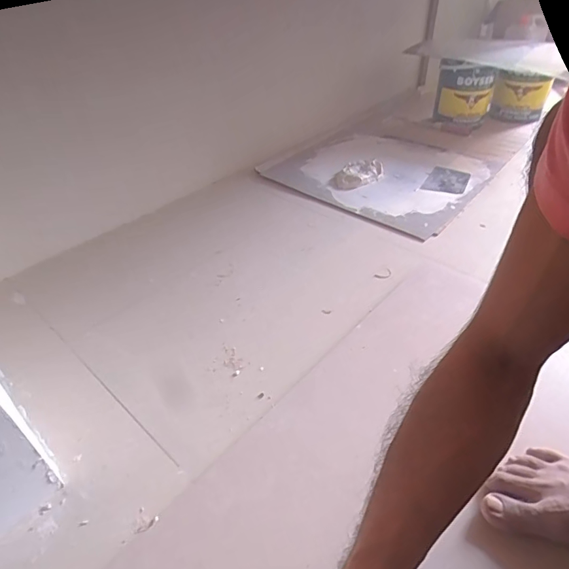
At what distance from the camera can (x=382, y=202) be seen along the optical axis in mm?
986

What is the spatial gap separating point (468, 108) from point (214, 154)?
2.649ft

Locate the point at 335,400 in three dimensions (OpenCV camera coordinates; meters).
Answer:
(0.070, 0.160, 0.572)

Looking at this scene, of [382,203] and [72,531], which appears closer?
[72,531]

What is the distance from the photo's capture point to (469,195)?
3.294ft

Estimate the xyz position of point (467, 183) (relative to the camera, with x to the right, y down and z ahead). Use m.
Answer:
(0.460, -0.253, 1.037)

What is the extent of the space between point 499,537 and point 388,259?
1.657ft

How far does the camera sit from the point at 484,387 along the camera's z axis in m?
0.33

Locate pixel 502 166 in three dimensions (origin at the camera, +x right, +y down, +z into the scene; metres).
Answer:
(0.584, -0.316, 1.109)

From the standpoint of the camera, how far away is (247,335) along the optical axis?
69.9 cm

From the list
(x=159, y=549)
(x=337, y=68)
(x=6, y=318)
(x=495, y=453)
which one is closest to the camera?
(x=495, y=453)

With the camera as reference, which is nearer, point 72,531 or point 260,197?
point 72,531

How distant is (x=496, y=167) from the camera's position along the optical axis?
111.0 centimetres

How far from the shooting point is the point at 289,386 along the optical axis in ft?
1.97

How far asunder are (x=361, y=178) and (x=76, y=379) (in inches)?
31.06

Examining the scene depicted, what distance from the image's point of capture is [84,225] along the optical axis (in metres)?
0.88

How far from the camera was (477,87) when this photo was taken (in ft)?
4.04

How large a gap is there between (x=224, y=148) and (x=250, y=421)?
0.67 m

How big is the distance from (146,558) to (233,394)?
0.744 ft

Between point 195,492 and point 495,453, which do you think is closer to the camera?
point 495,453

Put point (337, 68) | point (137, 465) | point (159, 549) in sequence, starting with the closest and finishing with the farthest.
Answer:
point (159, 549)
point (137, 465)
point (337, 68)

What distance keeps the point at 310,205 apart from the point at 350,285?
303 mm

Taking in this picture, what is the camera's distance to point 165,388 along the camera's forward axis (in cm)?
62.2
